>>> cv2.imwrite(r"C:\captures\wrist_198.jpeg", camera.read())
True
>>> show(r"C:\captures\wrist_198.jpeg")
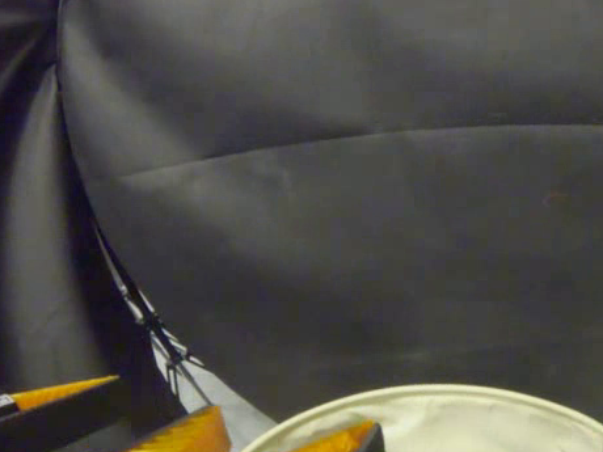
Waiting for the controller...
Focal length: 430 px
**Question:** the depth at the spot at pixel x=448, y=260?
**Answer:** about 0.471 m

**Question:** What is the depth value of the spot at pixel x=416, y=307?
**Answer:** about 0.516 m

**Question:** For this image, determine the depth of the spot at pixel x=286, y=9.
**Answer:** about 0.434 m

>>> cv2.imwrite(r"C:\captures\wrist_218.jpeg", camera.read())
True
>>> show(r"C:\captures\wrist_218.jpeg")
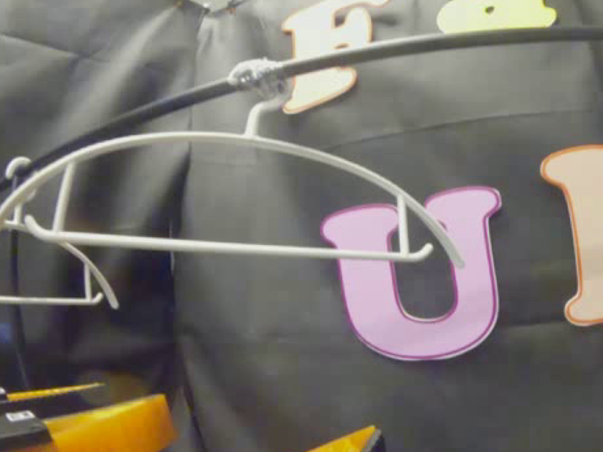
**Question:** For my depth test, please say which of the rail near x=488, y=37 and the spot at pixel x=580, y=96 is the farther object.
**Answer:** the spot at pixel x=580, y=96

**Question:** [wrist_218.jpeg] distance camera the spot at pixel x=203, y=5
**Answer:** about 1.065 m

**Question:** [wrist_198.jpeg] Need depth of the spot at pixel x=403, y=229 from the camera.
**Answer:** about 0.476 m

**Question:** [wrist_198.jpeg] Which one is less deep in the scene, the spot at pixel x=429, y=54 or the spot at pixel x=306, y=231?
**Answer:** the spot at pixel x=429, y=54

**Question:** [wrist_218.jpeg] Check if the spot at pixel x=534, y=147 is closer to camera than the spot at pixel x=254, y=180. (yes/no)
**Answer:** yes

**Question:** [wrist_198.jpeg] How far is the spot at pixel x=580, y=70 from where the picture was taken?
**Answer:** about 0.342 m

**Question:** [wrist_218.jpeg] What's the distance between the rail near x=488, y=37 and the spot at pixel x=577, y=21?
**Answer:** about 0.533 m

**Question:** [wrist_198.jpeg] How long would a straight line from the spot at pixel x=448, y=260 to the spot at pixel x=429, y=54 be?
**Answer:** about 0.271 m

